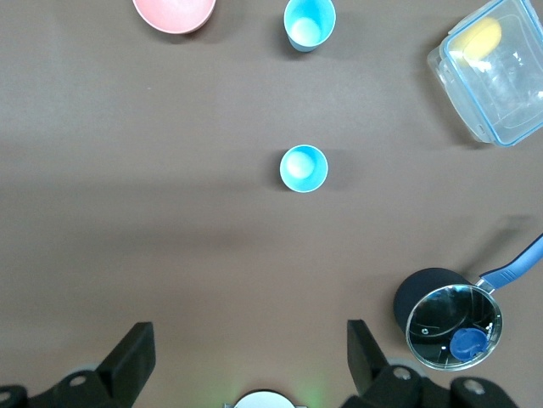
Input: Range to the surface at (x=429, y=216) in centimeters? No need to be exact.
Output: 63 cm
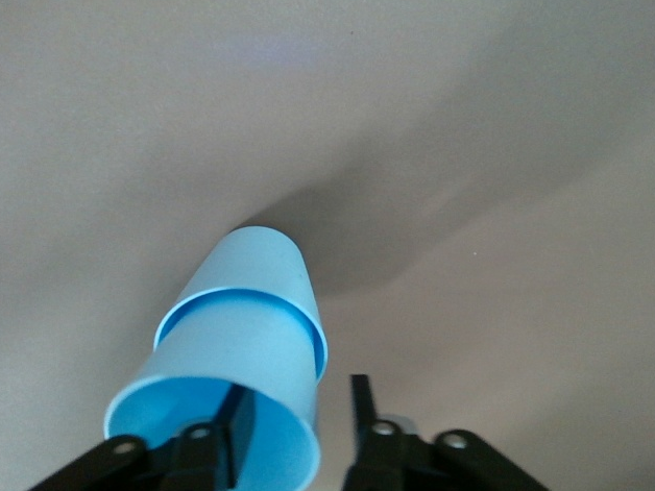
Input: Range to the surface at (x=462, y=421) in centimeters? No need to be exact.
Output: 32 cm
